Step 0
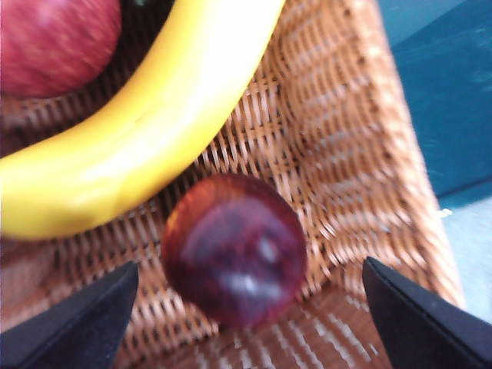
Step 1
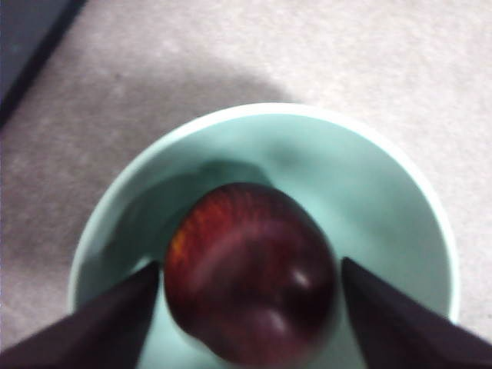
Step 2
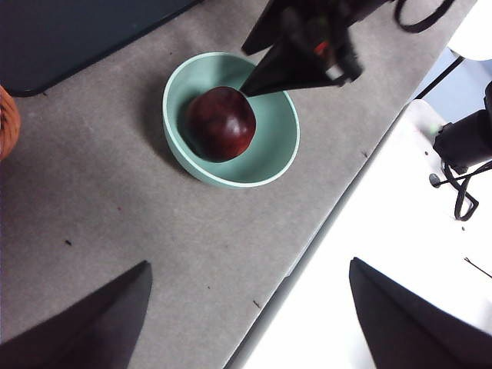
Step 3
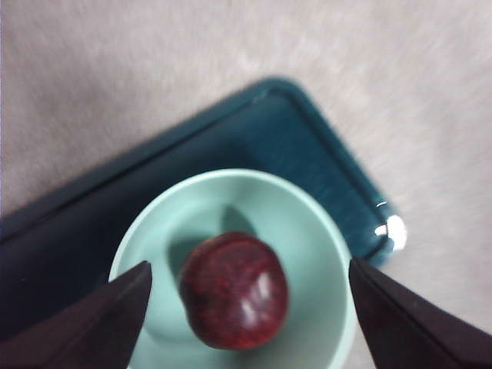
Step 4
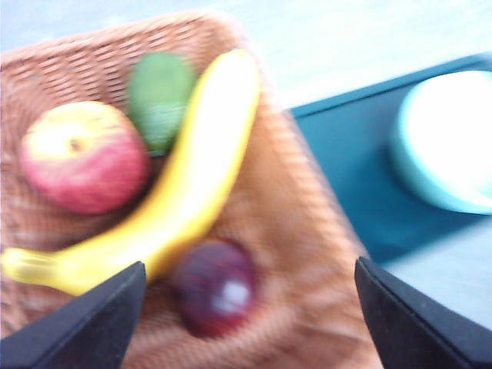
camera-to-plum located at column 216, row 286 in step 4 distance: 19.2 cm
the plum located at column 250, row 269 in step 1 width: 5.3 cm
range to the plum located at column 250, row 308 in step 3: 16.6 cm
